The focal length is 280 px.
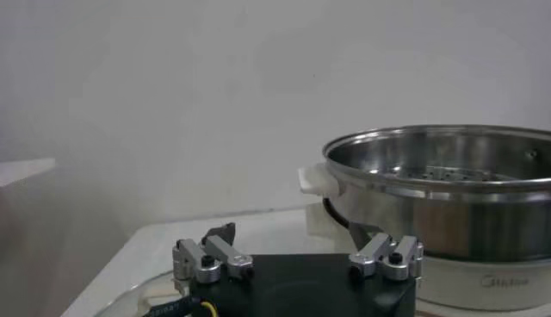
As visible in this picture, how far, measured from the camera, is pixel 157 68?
628 millimetres

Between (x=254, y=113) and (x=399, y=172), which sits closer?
(x=399, y=172)

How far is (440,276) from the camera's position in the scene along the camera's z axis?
258 mm

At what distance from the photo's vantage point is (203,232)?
656 millimetres

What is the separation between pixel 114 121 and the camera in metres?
0.652

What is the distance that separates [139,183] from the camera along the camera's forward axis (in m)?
0.698

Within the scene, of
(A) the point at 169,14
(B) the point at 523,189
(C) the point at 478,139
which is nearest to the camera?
(B) the point at 523,189

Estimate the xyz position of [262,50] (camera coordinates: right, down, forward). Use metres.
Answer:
(-0.036, -0.247, 0.631)

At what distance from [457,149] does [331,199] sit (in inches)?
10.06

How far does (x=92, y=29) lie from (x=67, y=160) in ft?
1.011

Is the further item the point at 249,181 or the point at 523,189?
the point at 249,181

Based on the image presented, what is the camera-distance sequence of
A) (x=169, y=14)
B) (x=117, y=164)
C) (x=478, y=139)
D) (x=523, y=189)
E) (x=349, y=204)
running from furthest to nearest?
(x=117, y=164)
(x=169, y=14)
(x=478, y=139)
(x=349, y=204)
(x=523, y=189)

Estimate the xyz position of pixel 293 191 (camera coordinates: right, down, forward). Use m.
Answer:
(0.038, 0.078, 0.727)

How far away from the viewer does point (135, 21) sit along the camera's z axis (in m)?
0.600

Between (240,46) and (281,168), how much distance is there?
0.298 meters

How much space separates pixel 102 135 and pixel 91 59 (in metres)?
0.170

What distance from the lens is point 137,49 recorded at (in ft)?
2.017

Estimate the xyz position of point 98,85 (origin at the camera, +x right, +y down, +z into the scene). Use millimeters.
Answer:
(-404, -169, 630)

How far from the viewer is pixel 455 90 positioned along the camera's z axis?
678mm

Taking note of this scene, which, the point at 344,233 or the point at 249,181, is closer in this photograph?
the point at 344,233

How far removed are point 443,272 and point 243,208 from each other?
21.00 inches

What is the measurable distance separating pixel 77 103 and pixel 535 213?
0.801 metres

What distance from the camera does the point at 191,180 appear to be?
2.307 ft
